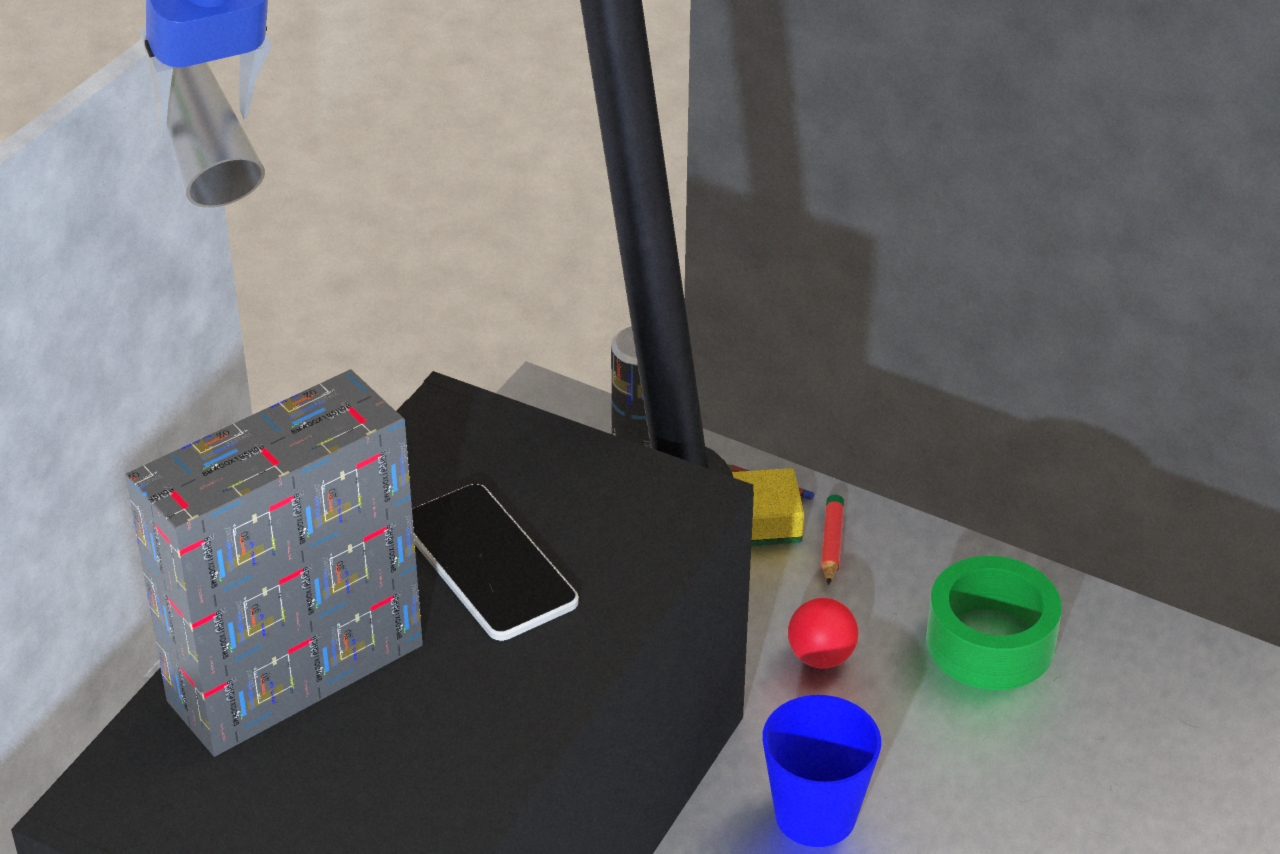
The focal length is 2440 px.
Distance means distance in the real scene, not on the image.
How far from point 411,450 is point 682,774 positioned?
1.040ft

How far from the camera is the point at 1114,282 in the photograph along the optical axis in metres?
2.279

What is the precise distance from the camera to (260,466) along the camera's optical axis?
148.5cm

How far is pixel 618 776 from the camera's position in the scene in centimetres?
169.8

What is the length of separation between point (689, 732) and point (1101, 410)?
740 mm

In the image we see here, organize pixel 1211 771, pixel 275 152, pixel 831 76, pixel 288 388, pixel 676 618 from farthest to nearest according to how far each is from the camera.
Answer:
1. pixel 275 152
2. pixel 288 388
3. pixel 831 76
4. pixel 1211 771
5. pixel 676 618

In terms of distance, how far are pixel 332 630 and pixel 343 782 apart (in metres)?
0.098

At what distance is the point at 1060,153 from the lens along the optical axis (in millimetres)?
2225

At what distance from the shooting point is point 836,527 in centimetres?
207.4

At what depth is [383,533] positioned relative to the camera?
1.566 m

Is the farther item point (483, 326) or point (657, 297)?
point (483, 326)

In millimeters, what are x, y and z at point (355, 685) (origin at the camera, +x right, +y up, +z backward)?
(-190, -172, -1628)

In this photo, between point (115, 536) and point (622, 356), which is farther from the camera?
point (115, 536)

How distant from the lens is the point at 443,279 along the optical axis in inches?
138.53

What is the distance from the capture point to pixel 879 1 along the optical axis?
222.8cm

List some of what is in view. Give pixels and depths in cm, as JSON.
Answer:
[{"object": "box", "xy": [279, 558], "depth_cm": 151.6}]

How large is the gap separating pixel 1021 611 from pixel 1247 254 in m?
0.422

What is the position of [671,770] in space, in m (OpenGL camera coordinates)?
(0.023, -0.254, -1.805)
